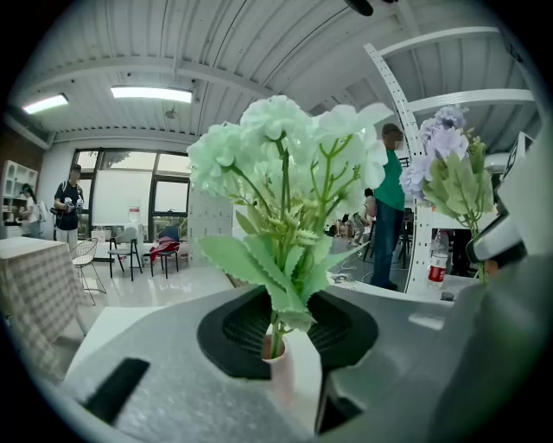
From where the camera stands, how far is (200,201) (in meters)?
2.31

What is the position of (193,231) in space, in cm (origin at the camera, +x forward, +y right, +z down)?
(222.0, -160.7, 21.0)

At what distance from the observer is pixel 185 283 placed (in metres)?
1.56

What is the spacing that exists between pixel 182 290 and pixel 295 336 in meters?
1.89

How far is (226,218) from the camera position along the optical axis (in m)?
2.63

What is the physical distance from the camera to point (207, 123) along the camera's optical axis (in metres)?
2.12

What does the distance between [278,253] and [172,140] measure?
12.003 ft

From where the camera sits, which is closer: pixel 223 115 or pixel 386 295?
pixel 386 295

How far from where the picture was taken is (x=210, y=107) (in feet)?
5.62

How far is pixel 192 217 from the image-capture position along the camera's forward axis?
7.258ft

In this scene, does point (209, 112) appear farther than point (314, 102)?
Yes

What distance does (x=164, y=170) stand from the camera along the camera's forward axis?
2430 millimetres

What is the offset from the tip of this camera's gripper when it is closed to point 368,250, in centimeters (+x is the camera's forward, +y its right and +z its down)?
(218.5, 178.9, 55.1)

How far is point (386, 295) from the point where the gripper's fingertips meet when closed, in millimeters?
440

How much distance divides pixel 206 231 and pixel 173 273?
3.200 feet

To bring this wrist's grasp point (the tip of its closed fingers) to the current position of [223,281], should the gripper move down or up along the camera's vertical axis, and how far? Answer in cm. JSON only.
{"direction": "down", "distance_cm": 88.4}

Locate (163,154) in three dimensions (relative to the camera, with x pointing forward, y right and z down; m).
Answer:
(2.382, -2.816, -1.615)

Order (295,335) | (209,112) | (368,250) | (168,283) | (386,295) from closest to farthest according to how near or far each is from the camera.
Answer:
(295,335)
(386,295)
(168,283)
(209,112)
(368,250)

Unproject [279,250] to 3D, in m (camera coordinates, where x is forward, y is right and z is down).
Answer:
(0.098, 0.000, 0.023)

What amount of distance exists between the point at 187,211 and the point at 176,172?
39.37 inches

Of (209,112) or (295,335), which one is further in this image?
(209,112)

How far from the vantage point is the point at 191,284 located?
62.19 inches

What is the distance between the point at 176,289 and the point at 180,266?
33.15 inches

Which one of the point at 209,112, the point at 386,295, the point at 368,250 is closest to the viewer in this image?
the point at 386,295

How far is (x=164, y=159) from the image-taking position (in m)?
2.41

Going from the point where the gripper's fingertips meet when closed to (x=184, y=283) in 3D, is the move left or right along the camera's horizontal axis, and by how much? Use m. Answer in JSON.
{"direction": "left", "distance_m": 1.386}

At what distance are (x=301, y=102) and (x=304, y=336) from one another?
8.003ft
